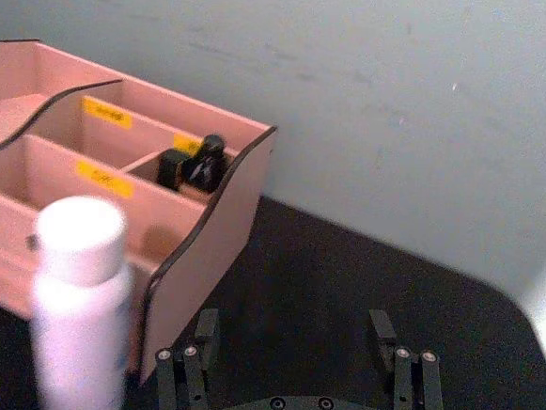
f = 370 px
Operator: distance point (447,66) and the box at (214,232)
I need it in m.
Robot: about 0.299 metres
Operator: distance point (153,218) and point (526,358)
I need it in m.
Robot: about 0.385 metres
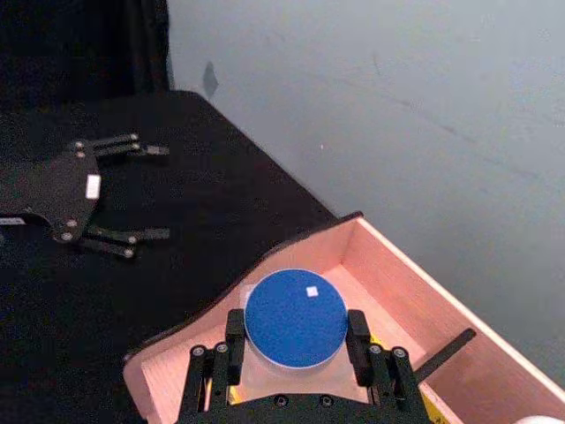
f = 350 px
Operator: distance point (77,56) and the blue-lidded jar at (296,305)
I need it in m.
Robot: about 0.806 metres
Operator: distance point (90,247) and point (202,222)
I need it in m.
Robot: about 0.203 metres
